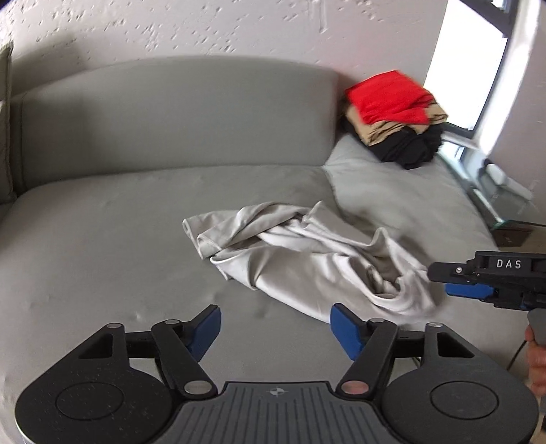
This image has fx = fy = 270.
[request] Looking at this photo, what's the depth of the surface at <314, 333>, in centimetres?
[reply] 33.1
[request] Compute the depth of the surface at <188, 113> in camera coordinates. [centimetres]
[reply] 59.1
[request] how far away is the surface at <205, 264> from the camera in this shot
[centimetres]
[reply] 40.8
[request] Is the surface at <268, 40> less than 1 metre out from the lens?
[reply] Yep
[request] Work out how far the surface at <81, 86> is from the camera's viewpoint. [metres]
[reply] 0.502
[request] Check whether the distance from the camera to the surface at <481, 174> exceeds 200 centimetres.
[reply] Nope
